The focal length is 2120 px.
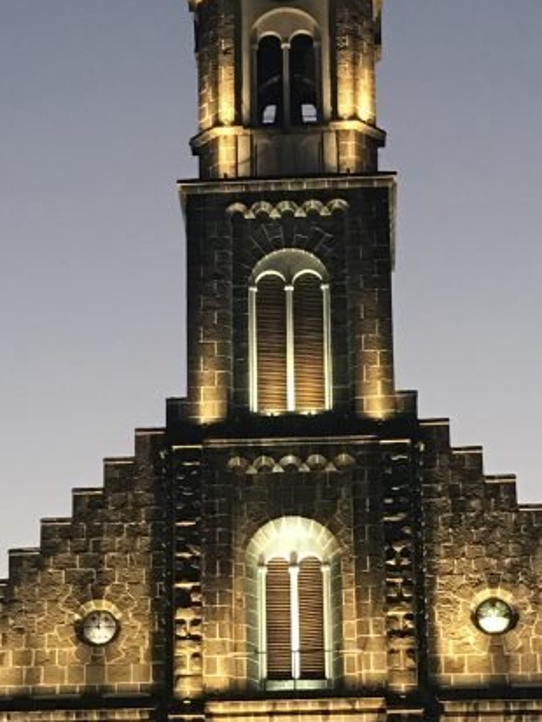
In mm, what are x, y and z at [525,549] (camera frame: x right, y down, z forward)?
(4622, 3430, 38475)

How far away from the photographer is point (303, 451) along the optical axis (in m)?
39.0

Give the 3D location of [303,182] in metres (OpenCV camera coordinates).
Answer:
(0.61, -3.41, 41.06)

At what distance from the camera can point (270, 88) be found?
42765 millimetres

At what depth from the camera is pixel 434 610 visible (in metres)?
38.0

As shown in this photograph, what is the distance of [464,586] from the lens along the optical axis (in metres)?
38.2

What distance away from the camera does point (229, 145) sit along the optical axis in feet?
137

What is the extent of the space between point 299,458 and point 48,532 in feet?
15.9

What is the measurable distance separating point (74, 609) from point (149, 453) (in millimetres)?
3304

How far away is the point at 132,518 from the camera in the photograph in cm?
3898

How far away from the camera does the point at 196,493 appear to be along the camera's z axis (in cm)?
3865

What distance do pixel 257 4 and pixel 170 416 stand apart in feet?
29.6

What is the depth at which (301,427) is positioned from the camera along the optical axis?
1542 inches

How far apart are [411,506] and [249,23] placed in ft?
35.3

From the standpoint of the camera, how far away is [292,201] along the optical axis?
41.1m

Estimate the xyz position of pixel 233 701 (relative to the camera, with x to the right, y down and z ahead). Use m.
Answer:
(-0.65, 5.99, 36.93)

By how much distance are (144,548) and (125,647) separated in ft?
6.34

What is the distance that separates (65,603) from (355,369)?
6.97m
